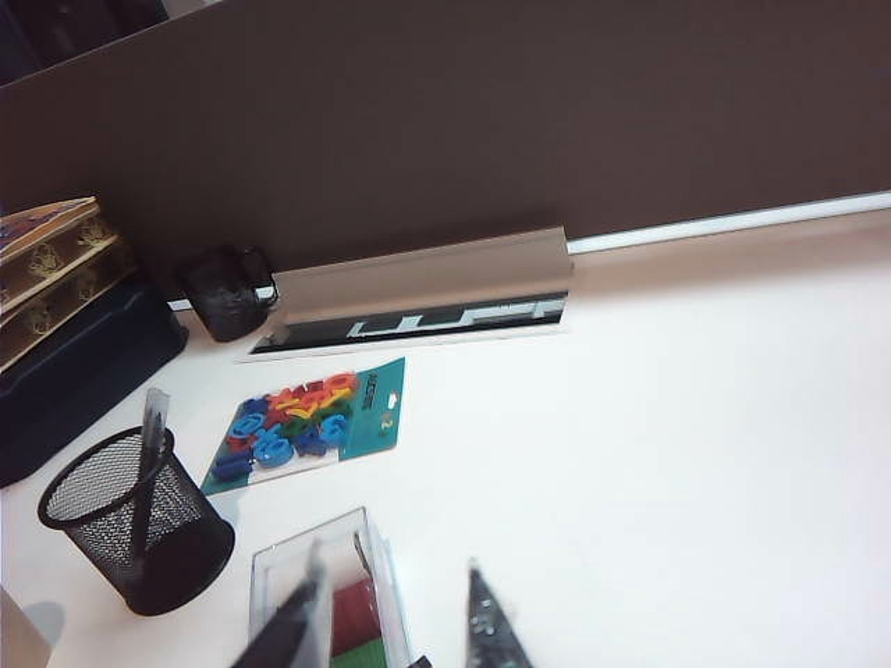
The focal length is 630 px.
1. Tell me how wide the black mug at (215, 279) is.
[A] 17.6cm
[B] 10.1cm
[B]
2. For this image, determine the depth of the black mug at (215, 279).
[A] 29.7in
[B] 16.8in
[A]
